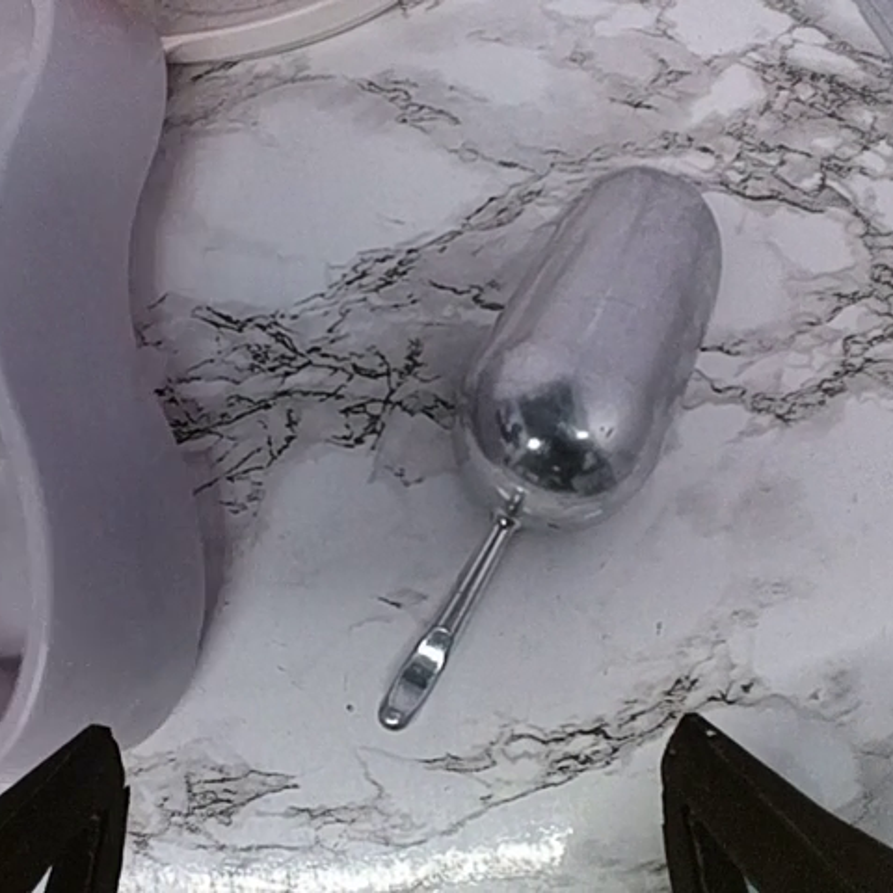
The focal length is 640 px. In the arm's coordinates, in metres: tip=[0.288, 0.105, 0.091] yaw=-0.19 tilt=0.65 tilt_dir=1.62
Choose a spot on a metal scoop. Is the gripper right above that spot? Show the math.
Metal scoop: at (590, 345)
Where the gripper would land: (443, 672)
Error right in the image ≈ 0.039 m
Error up in the image ≈ 0.082 m
Image right, in the arm's axes = (cos(yaw), sin(yaw)) = (cos(-0.19), sin(-0.19)) = (0.982, -0.189)
Image up, in the arm's axes = (-sin(yaw), cos(yaw)) = (0.189, 0.982)
Move = error right · image right + error up · image up = 0.039 · (0.982, -0.189) + 0.082 · (0.189, 0.982) = (0.054, 0.073) m
Target = tip + move = (0.288, 0.105) + (0.054, 0.073) = (0.342, 0.178) m
Distance to move = √(0.054² + 0.073²) = 0.091 m
Lined up (within 0.02 m)? 0.091 ≥ 0.02, so no
